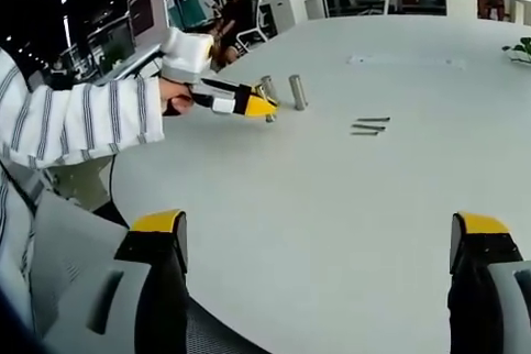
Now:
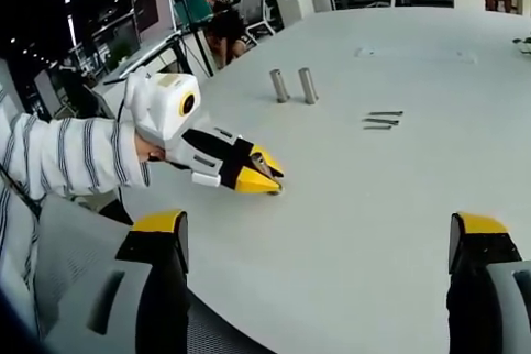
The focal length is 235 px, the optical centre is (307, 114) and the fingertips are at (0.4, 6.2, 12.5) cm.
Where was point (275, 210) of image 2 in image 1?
[268, 214]
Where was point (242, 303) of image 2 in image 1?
[236, 304]
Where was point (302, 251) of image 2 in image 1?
[295, 253]
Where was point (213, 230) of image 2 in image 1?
[208, 234]
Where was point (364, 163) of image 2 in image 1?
[352, 167]
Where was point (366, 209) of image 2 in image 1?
[355, 212]
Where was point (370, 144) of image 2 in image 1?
[359, 149]
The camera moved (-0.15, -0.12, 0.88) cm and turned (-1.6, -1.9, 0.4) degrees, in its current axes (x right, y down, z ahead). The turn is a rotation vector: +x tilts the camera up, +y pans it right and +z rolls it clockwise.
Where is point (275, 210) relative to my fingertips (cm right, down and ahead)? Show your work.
In image 1: (268, 214)
Lens distortion: small
Without the rotation = (268, 214) rotated by (1.6, 1.9, -0.4) degrees = (277, 206)
Shift in y = 206 - 210 = -4 px, too small to triangulate
Depth by eye ~ 25.4 cm
Right of the camera ~ -3.7 cm
Down from the camera ~ 11.2 cm
Offset = (right, down, depth) - fingertips = (-3.7, 11.2, 25.4) - (0.4, 6.2, 12.5) = (-4.1, 5.0, 12.9) cm
Between the fingers? no
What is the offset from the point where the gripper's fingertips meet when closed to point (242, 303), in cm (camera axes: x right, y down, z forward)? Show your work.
In image 1: (236, 304)
Lens distortion: significant, but it mostly cancels in the depth
Without the rotation = (236, 304) rotated by (1.6, 1.9, -0.4) degrees = (247, 292)
Shift in y = 292 - 303 = -11 px
Pixels from centre = 292 - 114 = 178 px
Depth = (focal length * move down - pixels from centre * move ahead) / shift = (235 * (-0.12) - 178 * 0.88) / (-11) = (-28.2 - 156.64) / (-11) = -184.84 / (-11) = 16.8 cm
Right of the camera ~ -6.4 cm
Down from the camera ~ 18.7 cm
Offset = (right, down, depth) - fingertips = (-6.4, 18.7, 16.8) - (0.4, 6.2, 12.5) = (-6.8, 12.5, 4.3) cm
Between the fingers? no
